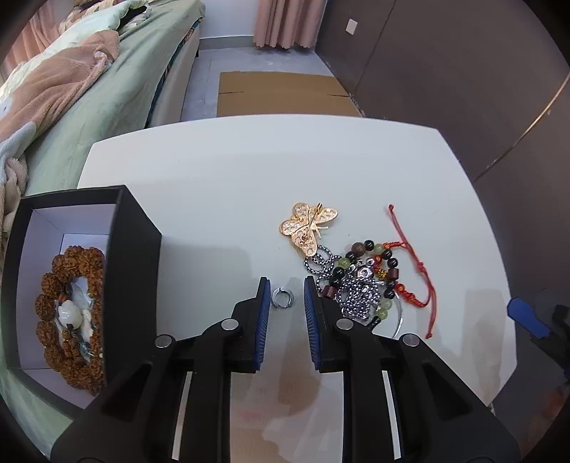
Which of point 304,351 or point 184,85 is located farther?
point 184,85

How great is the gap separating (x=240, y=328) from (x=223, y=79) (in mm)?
1220

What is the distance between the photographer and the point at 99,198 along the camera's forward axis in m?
0.079

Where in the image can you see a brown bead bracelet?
[76,313]

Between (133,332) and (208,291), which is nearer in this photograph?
(133,332)

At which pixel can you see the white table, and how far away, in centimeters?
(231, 199), 15.0 centimeters

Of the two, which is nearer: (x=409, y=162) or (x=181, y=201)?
(x=181, y=201)

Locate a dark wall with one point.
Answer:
[463, 71]

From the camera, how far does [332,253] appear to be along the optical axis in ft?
0.479

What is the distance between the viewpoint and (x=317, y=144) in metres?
0.186

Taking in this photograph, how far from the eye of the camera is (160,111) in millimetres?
418

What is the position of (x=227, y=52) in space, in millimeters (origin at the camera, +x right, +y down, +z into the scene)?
(-392, -1195, 1090)

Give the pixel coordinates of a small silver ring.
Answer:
(282, 296)

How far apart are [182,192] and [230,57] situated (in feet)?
4.661

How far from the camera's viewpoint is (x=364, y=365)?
5.4 centimetres

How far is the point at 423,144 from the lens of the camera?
21.9 cm

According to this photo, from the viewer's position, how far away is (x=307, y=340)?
12.1cm

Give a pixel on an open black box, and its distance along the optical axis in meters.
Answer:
[135, 249], 0.090 meters

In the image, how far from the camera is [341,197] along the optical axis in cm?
16.6

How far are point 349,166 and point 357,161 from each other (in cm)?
1.2

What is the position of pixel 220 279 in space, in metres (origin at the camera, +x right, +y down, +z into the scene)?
(-0.039, 0.031, 0.128)

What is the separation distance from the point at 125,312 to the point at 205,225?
7.9 centimetres
